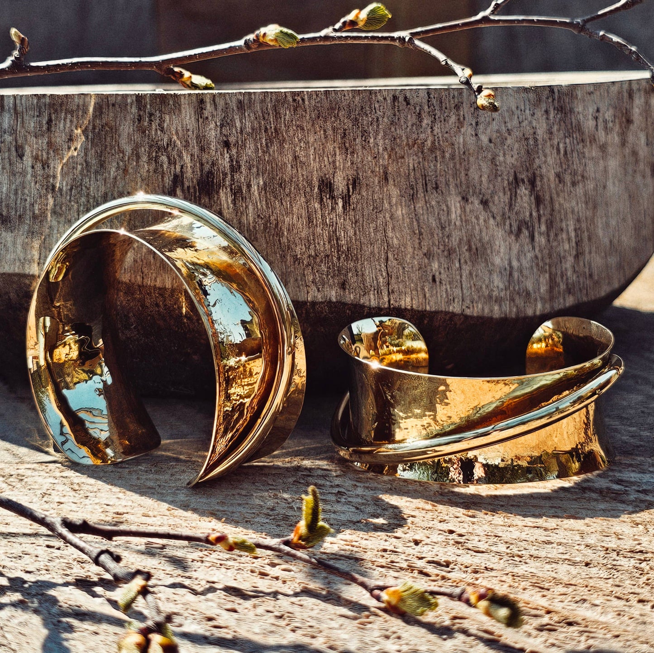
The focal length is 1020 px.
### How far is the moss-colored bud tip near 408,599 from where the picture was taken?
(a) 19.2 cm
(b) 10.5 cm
a

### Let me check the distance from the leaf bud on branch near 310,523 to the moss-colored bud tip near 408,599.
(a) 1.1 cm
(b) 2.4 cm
b

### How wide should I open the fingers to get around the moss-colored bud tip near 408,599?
0.6 cm

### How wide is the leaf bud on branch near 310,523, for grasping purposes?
0.7 cm

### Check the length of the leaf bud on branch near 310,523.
1.2 cm

